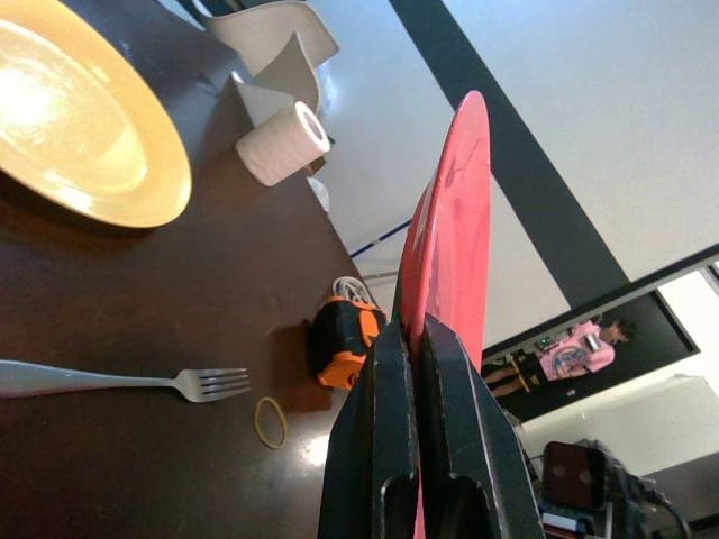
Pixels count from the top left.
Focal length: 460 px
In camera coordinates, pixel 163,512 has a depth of 9.8 inches.
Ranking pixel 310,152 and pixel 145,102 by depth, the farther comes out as pixel 310,152.
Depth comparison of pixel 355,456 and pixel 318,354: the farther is pixel 318,354.
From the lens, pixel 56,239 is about 10.8 inches away.
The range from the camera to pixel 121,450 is 9.6 inches.
